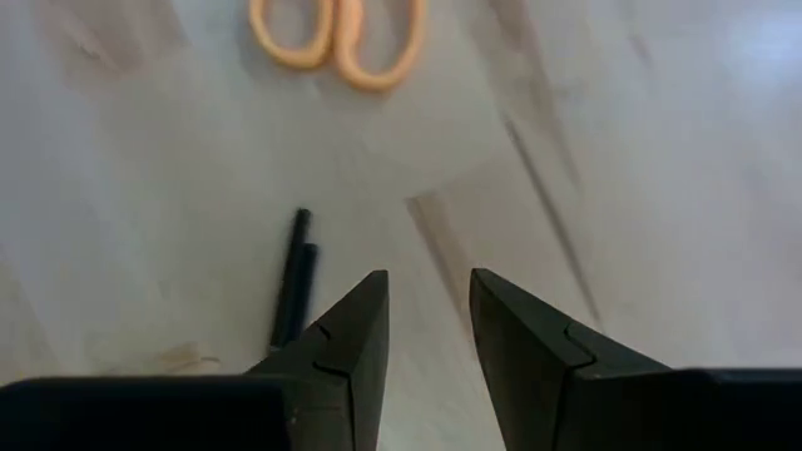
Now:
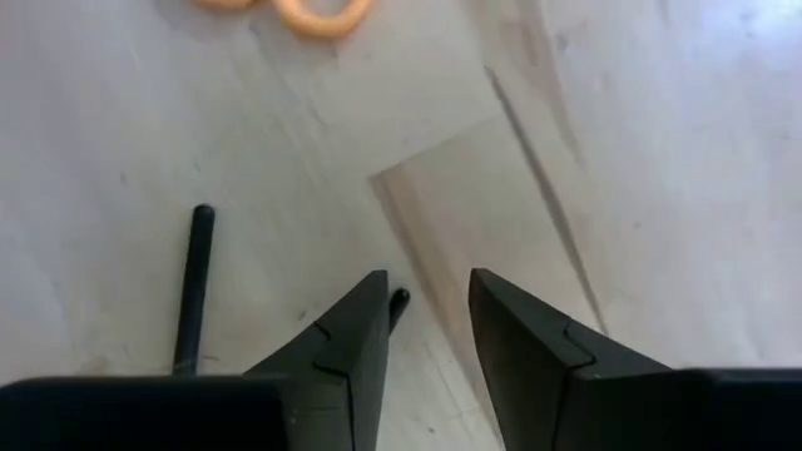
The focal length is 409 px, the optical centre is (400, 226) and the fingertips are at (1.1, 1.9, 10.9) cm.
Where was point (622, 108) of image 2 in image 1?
[615, 147]
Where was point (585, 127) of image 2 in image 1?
[584, 161]
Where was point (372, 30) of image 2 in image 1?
[412, 85]
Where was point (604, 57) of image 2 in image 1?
[599, 106]
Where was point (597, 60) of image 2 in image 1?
[593, 110]
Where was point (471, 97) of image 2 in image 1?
[488, 135]
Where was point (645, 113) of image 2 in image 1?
[636, 151]
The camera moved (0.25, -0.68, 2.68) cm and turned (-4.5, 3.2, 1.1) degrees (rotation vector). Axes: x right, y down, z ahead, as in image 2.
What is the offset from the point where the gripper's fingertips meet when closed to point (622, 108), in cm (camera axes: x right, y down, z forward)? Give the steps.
Match in image 1: (615, 147)
Lens distortion: small
With the camera's turn undone = (615, 147) rotated by (4.5, -3.2, -1.1) degrees = (588, 112)
Parallax in x = 588 - 622 = -34 px
Pixels from centre = 588 - 400 = 188 px
Depth = (focal length * move right - pixels from centre * move ahead) / parallax = (409 * 0.25 - 188 * 2.68) / (-34) = (102.25 - 503.84) / (-34) = -401.59 / (-34) = 11.8 cm
Right of the camera = (x - centre x) * depth / focal length = (622 - 400) * 11.8 / 409 = 6.4 cm
Down from the camera = (y - centre y) * depth / focal length = (108 - 226) * 11.8 / 409 = -3.4 cm
Offset = (right, down, depth) - fingertips = (6.4, -3.4, 11.8) - (1.1, 1.9, 10.9) = (5.3, -5.3, 0.9) cm
Would closing now pinch that exact spot? no
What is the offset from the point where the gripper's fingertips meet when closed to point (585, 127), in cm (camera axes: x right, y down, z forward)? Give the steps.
Match in image 1: (584, 161)
Lens distortion: small
With the camera's turn undone = (584, 161) rotated by (4.5, -3.2, -1.1) degrees = (558, 126)
Parallax in x = 558 - 585 = -27 px
Pixels from centre = 558 - 400 = 158 px
Depth = (focal length * move right - pixels from centre * move ahead) / parallax = (409 * 0.25 - 158 * 2.68) / (-27) = (102.25 - 423.44) / (-27) = -321.19 / (-27) = 11.9 cm
Right of the camera = (x - centre x) * depth / focal length = (585 - 400) * 11.9 / 409 = 5.4 cm
Down from the camera = (y - centre y) * depth / focal length = (127 - 226) * 11.9 / 409 = -2.9 cm
Offset = (right, down, depth) - fingertips = (5.4, -2.9, 11.9) - (1.1, 1.9, 10.9) = (4.3, -4.8, 1.0) cm
Would closing now pinch that exact spot? no
